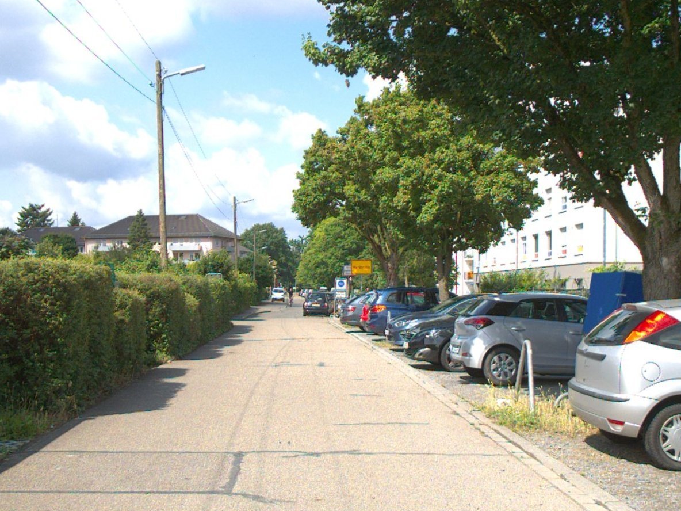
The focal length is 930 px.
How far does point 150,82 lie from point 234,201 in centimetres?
3698

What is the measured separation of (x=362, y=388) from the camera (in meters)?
14.5

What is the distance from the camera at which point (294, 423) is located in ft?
35.1

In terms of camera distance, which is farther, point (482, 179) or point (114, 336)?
point (482, 179)

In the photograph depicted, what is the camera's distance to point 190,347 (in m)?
22.1

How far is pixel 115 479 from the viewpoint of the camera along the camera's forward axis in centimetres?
730

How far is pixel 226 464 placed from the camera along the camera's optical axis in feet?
26.3

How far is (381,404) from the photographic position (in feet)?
41.0

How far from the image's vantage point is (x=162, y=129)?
25923mm

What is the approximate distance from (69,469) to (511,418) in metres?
5.16

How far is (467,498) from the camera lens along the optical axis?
686cm

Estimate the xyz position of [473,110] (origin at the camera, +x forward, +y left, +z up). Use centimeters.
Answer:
(1260, -178, 186)

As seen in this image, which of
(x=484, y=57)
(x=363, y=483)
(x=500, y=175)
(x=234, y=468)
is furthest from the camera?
(x=500, y=175)

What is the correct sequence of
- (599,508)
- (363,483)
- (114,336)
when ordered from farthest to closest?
(114,336)
(363,483)
(599,508)

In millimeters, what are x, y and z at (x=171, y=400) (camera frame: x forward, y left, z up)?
(12464, 2296, -1873)

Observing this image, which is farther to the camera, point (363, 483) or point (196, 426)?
point (196, 426)

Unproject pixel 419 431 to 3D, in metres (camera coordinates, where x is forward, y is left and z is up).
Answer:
(10.13, -0.87, -1.83)

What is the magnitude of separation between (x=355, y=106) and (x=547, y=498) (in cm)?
3377

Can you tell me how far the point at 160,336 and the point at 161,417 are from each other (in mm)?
8742

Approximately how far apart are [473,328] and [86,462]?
8.81m

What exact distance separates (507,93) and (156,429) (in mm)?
5446

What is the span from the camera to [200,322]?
24.6 meters

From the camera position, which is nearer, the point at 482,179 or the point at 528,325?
the point at 528,325
